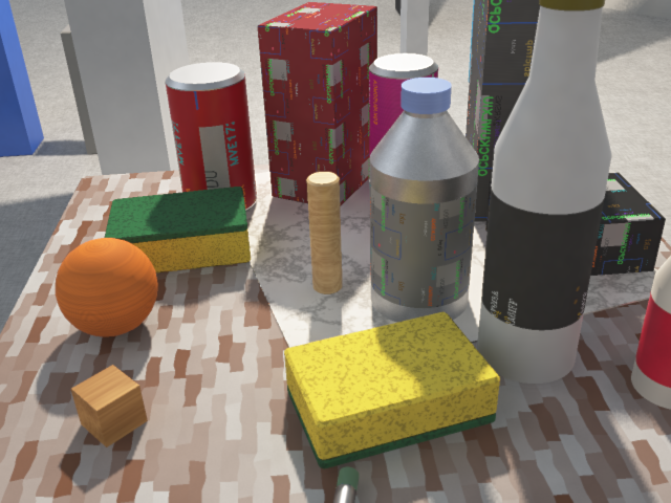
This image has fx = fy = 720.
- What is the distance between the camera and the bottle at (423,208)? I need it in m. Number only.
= 0.440
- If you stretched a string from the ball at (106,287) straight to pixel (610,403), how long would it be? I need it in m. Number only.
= 0.312
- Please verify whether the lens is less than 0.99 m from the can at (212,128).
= Yes
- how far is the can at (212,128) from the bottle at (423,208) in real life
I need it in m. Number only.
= 0.220
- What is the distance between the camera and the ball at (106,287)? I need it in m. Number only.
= 0.449
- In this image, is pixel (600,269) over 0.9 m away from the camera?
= No
